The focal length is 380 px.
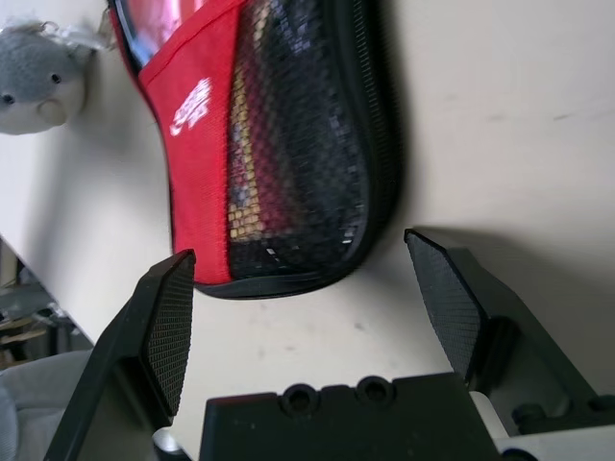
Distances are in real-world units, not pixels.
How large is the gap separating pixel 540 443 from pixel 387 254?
0.336ft

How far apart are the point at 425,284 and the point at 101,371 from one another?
3.64 inches

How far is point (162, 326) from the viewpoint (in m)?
0.090

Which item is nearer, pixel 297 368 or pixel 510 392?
pixel 510 392

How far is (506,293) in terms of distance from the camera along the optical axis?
0.089 meters

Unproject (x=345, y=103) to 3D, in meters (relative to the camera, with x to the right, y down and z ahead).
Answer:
(0.015, -0.045, 0.135)

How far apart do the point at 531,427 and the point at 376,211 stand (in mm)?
89

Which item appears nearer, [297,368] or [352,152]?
[352,152]

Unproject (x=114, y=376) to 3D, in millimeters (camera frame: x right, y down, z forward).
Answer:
(-37, 29, 73)

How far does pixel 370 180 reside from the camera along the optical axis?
13.8cm

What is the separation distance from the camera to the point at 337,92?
136mm

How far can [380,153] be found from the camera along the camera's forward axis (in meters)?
0.137

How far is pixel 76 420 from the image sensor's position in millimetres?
64

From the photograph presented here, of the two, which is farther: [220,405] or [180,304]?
[180,304]

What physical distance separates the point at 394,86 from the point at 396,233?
0.187 ft

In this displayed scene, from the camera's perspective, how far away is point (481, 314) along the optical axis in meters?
0.084

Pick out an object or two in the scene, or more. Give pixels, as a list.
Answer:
- grey pouch (38, 81)

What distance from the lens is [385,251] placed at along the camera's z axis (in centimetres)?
15.8
